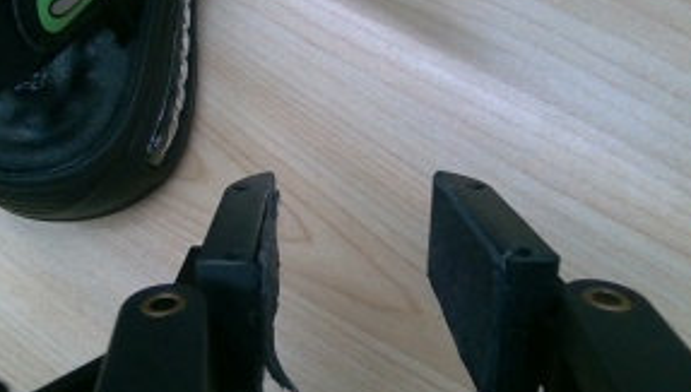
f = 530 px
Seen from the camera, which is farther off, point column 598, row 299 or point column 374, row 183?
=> point column 374, row 183
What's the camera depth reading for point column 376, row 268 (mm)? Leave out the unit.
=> 163
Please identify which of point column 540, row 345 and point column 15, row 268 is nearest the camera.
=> point column 540, row 345
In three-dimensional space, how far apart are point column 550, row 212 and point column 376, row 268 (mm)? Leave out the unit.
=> 56
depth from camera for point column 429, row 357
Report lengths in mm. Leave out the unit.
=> 161
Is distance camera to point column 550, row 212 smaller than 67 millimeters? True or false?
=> false
